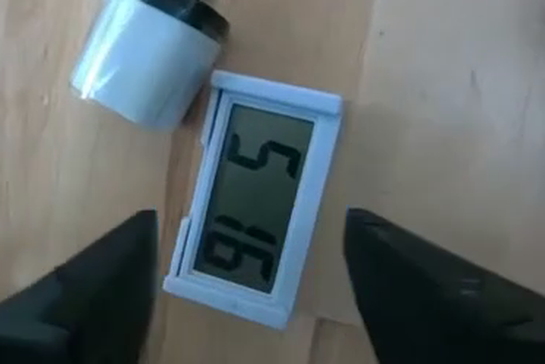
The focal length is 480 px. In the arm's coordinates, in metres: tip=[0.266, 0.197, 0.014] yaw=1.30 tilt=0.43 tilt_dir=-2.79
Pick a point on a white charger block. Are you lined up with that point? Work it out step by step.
White charger block: at (158, 31)
Spot straight below the gripper: (267, 214)
Offset right in the picture ~ -0.022 m
Offset up in the picture ~ 0.047 m
Picture right, in the arm's axes = (cos(yaw), sin(yaw)) = (cos(1.30), sin(1.30)) = (0.267, 0.964)
Picture up, in the arm's axes = (-sin(yaw), cos(yaw)) = (-0.964, 0.267)
Move = offset right * picture right + offset up * picture up = -0.022 * (0.267, 0.964) + 0.047 * (-0.964, 0.267) = (-0.051, -0.009) m
Goal = tip + move = (0.266, 0.197) + (-0.051, -0.009) = (0.215, 0.188) m
Distance to move = sqrt((-0.051)**2 + (-0.009)**2) = 0.052 m
Lined up (within 0.02 m)? 0.052 >= 0.02, so no
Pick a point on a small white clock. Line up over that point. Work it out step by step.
Small white clock: at (272, 119)
Spot straight below the gripper: (267, 214)
Offset right in the picture ~ 0.001 m
Offset up in the picture ~ 0.026 m
Picture right, in the arm's axes = (cos(yaw), sin(yaw)) = (cos(1.30), sin(1.30)) = (0.267, 0.964)
Picture up, in the arm's axes = (-sin(yaw), cos(yaw)) = (-0.964, 0.267)
Move = offset right * picture right + offset up * picture up = 0.001 * (0.267, 0.964) + 0.026 * (-0.964, 0.267) = (-0.025, 0.008) m
Goal = tip + move = (0.266, 0.197) + (-0.025, 0.008) = (0.241, 0.205) m
Distance to move = sqrt((-0.025)**2 + 0.008**2) = 0.026 m
Lined up already (within 0.02 m)? 0.026 >= 0.02, so no
